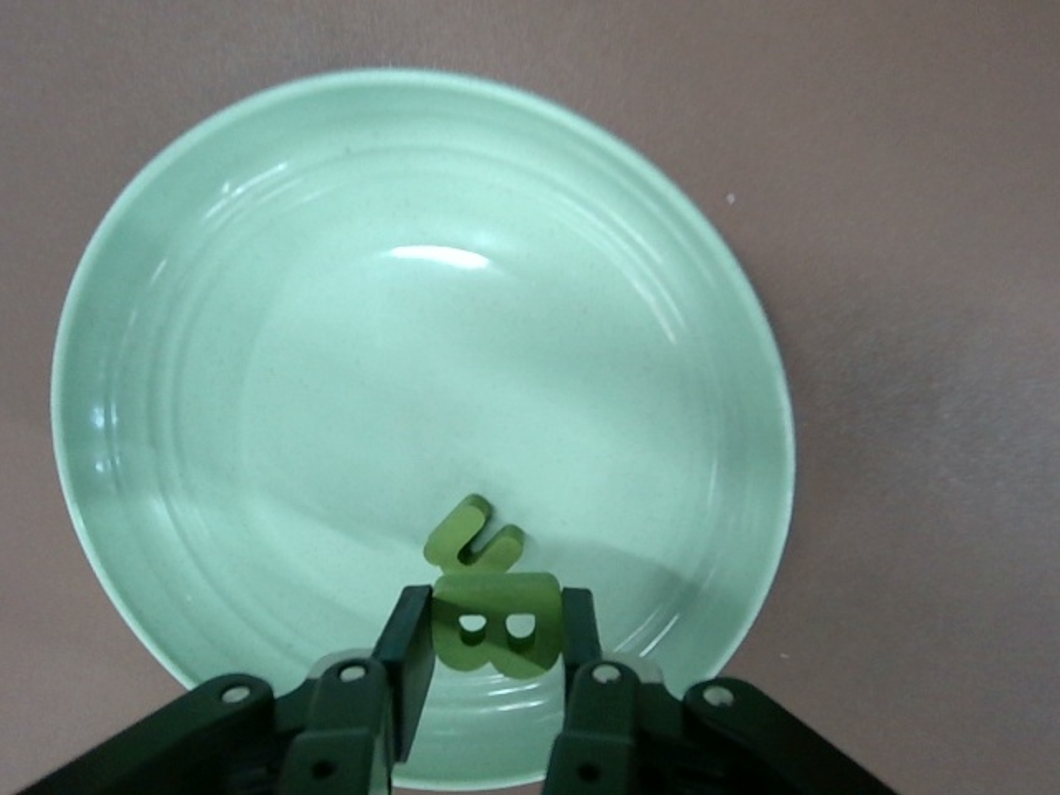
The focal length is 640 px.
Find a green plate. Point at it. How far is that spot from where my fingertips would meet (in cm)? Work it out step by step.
Where the fingertips would meet: at (495, 647), depth ≈ 16.4 cm
Green plate: at (385, 297), depth ≈ 18.2 cm
Ahead = object depth − fingertip depth = 18.2 − 16.4 = 1.8 cm
Right of the fingertips ≈ -3.2 cm
Down from the fingertips ≈ -9.3 cm
Total distance = √(ahead² + right² + down²) = √(1.8² + (-3.2)² + (-9.3)²) = 10.0 cm
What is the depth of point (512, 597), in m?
0.149
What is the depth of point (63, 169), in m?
0.183
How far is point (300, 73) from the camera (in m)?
0.171
